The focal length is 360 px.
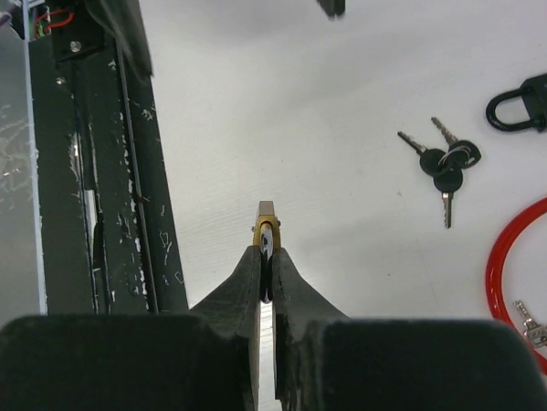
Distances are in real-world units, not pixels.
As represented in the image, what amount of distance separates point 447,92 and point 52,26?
502 mm

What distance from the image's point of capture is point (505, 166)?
0.345 metres

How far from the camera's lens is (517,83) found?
1.188 ft

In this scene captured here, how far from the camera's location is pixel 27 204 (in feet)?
1.394

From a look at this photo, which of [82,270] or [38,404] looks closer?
[38,404]

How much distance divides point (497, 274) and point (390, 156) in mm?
146

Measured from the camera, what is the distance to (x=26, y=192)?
16.90 inches

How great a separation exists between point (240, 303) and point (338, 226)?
0.926ft

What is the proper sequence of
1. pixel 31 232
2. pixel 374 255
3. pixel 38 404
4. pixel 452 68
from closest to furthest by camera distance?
pixel 38 404 → pixel 374 255 → pixel 452 68 → pixel 31 232

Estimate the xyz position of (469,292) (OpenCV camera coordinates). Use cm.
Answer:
(18.0, 8.0, 32.5)

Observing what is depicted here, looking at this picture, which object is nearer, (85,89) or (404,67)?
(404,67)

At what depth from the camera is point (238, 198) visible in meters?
0.385

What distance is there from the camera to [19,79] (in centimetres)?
47.2

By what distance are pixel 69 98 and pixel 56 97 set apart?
0.021 meters

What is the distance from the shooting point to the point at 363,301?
0.339 m

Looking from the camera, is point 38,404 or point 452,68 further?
point 452,68

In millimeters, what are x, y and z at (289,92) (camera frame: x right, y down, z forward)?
(18, -126, 403)

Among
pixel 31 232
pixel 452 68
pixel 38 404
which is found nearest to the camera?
pixel 38 404

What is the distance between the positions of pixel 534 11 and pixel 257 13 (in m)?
0.299

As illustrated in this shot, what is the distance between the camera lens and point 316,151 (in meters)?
0.382

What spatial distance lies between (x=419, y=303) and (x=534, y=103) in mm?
218

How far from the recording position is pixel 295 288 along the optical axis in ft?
0.323

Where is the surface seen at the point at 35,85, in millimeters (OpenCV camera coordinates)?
(-313, -158, 465)
